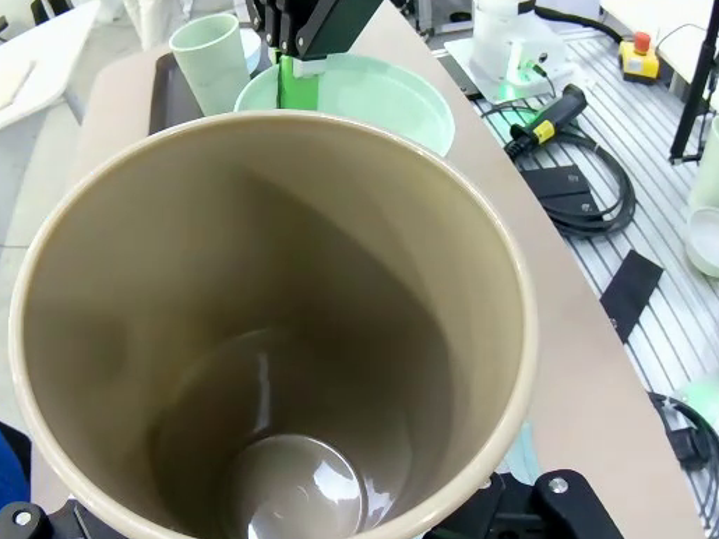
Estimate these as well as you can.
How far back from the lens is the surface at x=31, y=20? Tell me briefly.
Around 120.0 inches.

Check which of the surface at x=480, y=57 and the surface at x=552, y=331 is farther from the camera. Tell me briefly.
The surface at x=480, y=57, by depth.

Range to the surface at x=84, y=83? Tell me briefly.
98.8 inches.

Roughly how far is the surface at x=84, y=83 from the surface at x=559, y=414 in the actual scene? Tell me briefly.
It's about 118.1 inches.

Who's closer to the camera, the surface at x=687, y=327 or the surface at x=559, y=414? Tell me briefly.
The surface at x=559, y=414 is closest.

